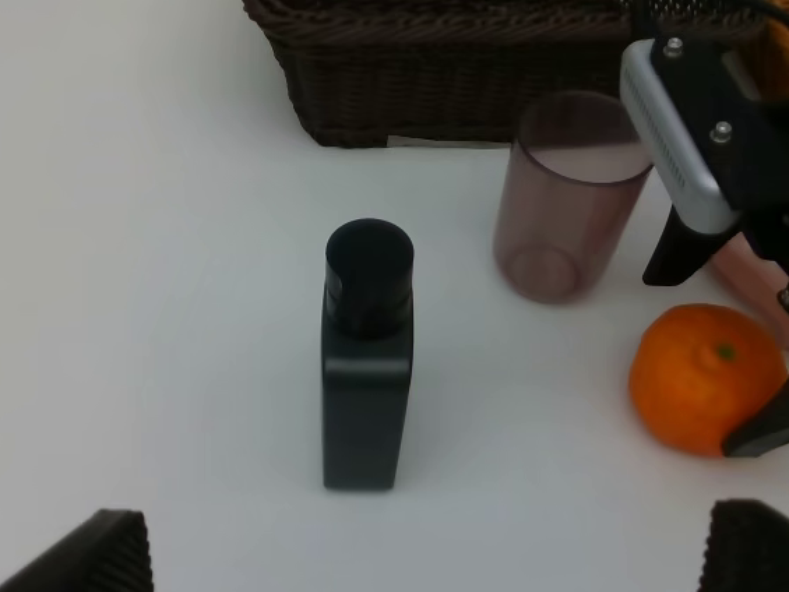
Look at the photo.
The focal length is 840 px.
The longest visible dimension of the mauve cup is 12 cm.
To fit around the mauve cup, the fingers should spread 6 cm.
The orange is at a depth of 39 cm.
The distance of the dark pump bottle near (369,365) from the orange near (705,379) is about 17 cm.
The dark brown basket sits 47 cm from the camera.
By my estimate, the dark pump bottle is 30 cm from the camera.
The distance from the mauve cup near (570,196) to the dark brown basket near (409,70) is 14 cm.
